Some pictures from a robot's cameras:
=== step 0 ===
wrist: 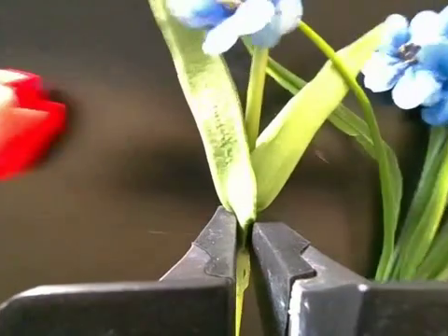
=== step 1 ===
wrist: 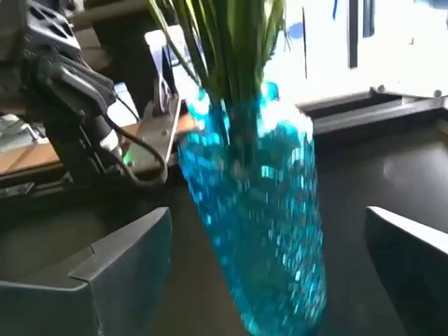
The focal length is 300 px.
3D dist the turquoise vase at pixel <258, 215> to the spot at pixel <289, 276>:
4 cm
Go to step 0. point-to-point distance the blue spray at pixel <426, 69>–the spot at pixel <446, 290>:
12 cm
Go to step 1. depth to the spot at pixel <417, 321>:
8 cm
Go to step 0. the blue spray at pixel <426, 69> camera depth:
12 cm
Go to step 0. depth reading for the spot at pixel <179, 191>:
14 cm
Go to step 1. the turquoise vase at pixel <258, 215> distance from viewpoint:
12 cm
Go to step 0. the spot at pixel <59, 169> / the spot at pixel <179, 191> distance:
6 cm
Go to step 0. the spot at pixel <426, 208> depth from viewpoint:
14 cm
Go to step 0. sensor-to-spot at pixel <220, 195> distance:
10 cm
